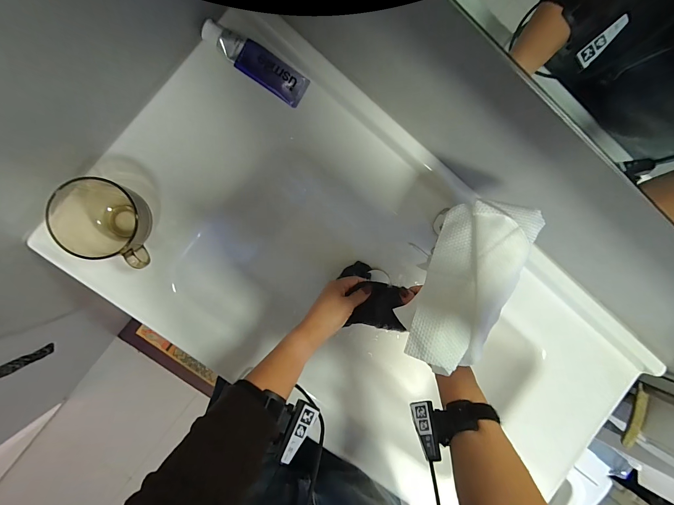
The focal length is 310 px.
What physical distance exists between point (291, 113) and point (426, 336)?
408 millimetres

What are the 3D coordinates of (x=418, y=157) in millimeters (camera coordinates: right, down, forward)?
(134, -156, 494)

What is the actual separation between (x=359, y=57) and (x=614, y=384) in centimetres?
75.3

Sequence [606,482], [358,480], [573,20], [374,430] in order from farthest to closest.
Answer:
[606,482]
[374,430]
[358,480]
[573,20]

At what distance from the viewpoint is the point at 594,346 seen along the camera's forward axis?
57.7cm

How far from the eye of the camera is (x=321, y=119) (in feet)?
1.684

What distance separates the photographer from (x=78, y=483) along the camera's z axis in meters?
1.227

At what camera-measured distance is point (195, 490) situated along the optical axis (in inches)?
10.81

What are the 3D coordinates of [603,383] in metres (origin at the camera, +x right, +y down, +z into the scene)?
(0.518, 0.254, 0.588)

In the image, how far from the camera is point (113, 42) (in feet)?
1.213

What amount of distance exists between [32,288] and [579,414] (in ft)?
3.549

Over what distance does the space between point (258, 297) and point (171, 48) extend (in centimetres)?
41.6

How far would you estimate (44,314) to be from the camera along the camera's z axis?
0.659 metres

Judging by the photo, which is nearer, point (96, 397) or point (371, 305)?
point (371, 305)

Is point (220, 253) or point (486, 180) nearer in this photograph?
point (486, 180)

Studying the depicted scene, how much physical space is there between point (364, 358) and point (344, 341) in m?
0.058

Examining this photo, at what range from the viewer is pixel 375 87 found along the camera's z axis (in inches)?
17.67

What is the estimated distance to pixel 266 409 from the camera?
337 mm

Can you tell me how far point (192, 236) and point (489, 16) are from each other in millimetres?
631

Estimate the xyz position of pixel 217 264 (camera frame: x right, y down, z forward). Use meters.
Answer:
(-0.210, 0.021, 0.546)

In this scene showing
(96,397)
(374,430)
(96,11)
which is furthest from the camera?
(96,397)

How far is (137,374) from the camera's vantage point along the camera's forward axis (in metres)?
1.291
